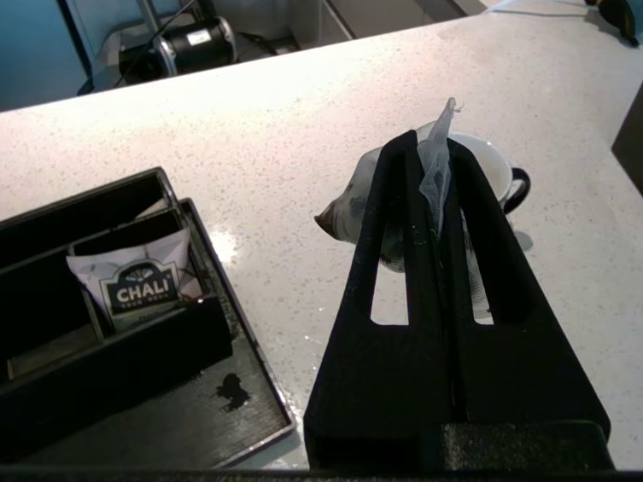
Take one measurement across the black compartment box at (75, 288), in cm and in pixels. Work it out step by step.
Real span ≈ 15.9 cm
Edges: (46, 206), (118, 410)
Span in pixels = √((118 - 46)² + (410 - 206)²) = 216 px
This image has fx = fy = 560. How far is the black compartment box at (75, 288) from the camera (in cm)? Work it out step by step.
Depth = focal length × real span / span in pixels = 560 × 15.9 / 216 = 41.2 cm
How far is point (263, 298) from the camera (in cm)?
47.2
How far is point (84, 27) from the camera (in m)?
1.667
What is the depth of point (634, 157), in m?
0.564
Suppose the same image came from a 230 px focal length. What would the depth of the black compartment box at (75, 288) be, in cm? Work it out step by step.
Depth = focal length × real span / span in pixels = 230 × 15.9 / 216 = 16.9 cm
